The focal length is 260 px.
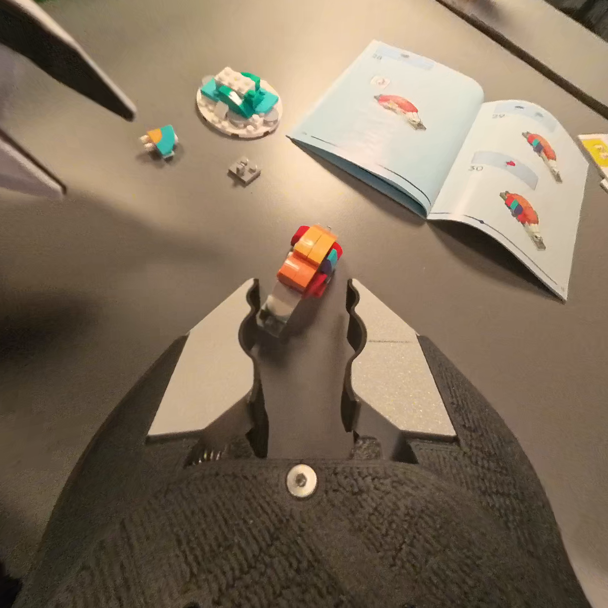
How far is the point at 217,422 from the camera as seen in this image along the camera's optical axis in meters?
0.07

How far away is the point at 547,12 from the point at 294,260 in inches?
21.79

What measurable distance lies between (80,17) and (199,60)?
0.311 feet

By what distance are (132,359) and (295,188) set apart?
0.15m

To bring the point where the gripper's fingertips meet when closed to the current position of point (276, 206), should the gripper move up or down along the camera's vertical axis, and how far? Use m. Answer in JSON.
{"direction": "up", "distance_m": 0.054}

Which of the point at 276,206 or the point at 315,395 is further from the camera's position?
the point at 276,206

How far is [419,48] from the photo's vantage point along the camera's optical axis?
10.62 inches

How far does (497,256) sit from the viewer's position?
7.75 inches

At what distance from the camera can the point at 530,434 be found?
155mm

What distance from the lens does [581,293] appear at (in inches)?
7.81

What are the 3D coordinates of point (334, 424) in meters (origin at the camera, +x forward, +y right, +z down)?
(0.139, 0.017, 0.066)

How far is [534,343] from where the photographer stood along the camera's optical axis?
177 millimetres

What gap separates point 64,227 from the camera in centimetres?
14.8

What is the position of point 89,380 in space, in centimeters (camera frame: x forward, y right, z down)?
(12.6, -10.6, 3.8)

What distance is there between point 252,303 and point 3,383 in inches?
4.84

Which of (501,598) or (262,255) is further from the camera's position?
(262,255)

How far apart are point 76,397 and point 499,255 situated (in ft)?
0.94

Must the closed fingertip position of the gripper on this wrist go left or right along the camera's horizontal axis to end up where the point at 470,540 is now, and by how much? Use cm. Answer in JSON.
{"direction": "right", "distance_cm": 2.8}

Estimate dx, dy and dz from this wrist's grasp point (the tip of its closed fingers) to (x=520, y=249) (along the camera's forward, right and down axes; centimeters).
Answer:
(3.3, 15.8, -2.6)

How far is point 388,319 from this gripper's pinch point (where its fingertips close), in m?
0.07

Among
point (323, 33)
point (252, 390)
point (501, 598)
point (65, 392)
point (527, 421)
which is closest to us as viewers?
point (501, 598)

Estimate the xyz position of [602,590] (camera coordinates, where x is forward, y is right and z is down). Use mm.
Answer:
(134, 157, 151)

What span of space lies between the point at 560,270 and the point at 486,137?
12.9 centimetres

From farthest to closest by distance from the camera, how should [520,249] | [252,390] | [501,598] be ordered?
1. [520,249]
2. [252,390]
3. [501,598]

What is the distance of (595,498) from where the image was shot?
5.87 inches

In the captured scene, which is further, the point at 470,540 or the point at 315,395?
the point at 315,395

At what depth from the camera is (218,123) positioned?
0.615 ft
